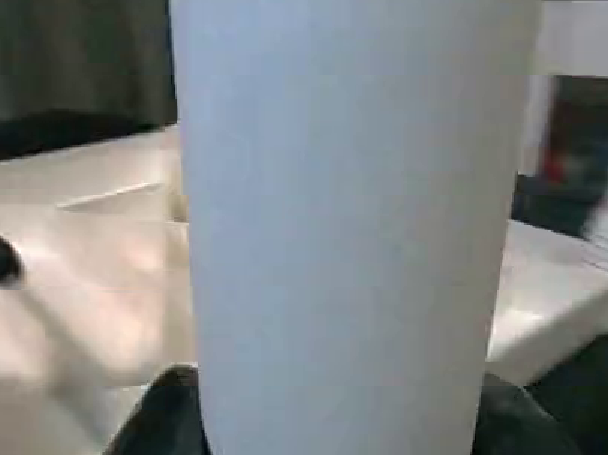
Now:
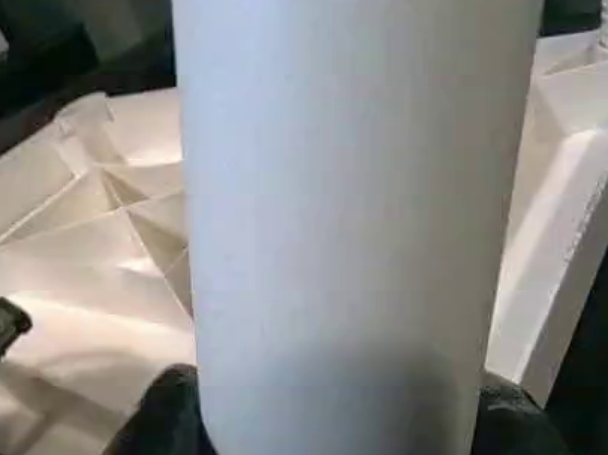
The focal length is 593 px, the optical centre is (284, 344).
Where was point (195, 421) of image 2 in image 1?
on the gripper
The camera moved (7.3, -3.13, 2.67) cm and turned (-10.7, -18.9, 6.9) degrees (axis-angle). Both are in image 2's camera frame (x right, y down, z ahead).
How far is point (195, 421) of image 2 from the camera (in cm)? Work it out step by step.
In image 1: it moves with the camera, so can't triangulate
Depth by eye ≈ 8.5 cm
